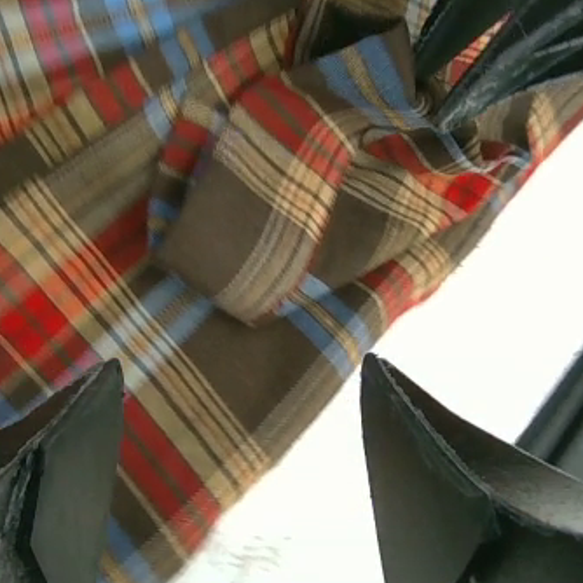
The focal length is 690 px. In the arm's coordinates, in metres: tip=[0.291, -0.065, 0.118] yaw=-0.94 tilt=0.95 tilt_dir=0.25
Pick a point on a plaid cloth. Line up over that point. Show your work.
Plaid cloth: pixel (23, 126)
Spot straight below the gripper: (115, 341)
Error right in the image ~ -0.029 m
Error up in the image ~ 0.070 m
Image right, in the arm's axes = (cos(yaw), sin(yaw)) = (cos(-0.94), sin(-0.94)) = (0.590, -0.808)
Image up, in the arm's axes = (-sin(yaw), cos(yaw)) = (0.808, 0.590)
Move = error right * image right + error up * image up = -0.029 * (0.590, -0.808) + 0.070 * (0.808, 0.590) = (0.039, 0.065) m
Goal = tip + move = (0.291, -0.065) + (0.039, 0.065) = (0.330, 0.000) m
Length of the move = sqrt(0.039**2 + 0.065**2) = 0.076 m
Already lined up (within 0.02 m)? 0.076 >= 0.02, so no
